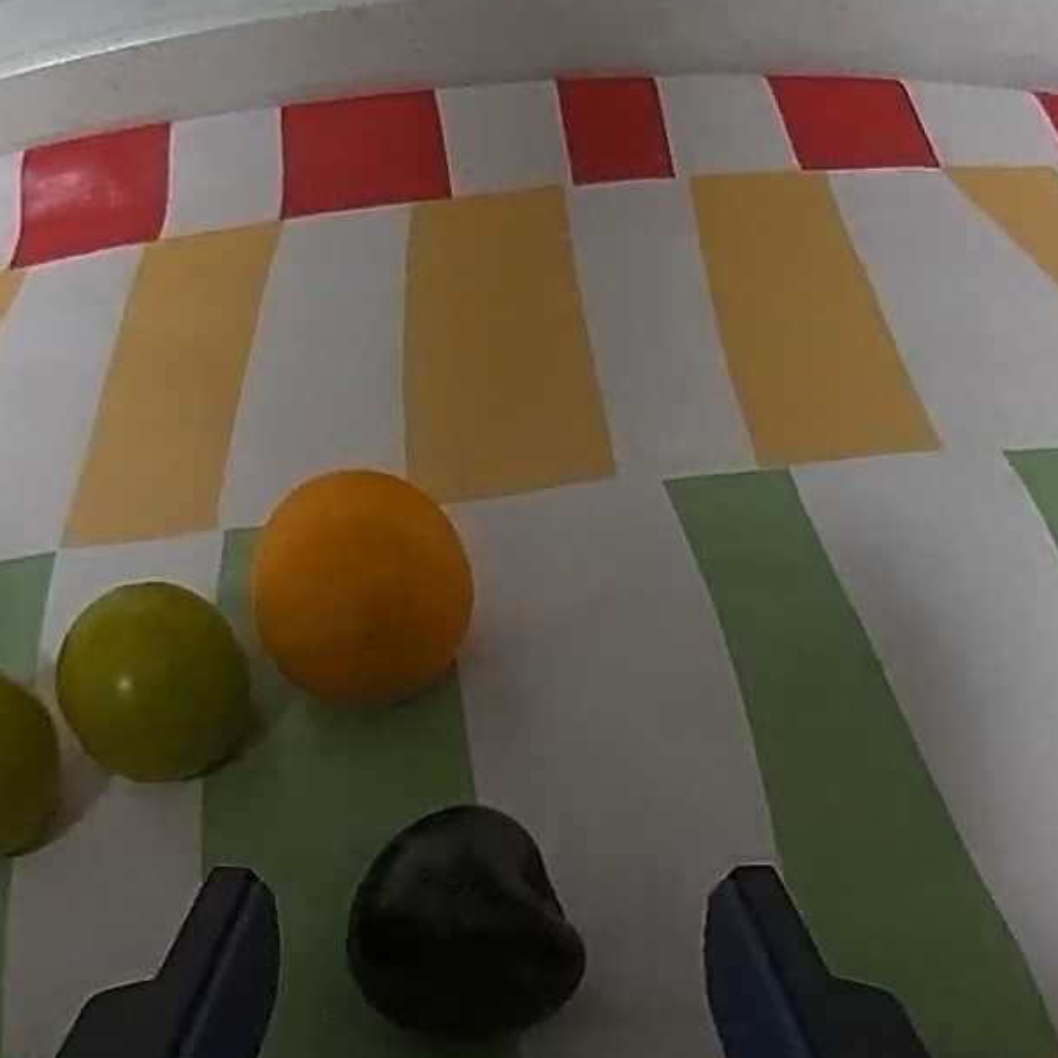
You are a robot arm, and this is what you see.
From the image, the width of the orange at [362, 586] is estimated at 3.2cm.
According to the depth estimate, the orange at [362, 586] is 14.7cm from the camera.
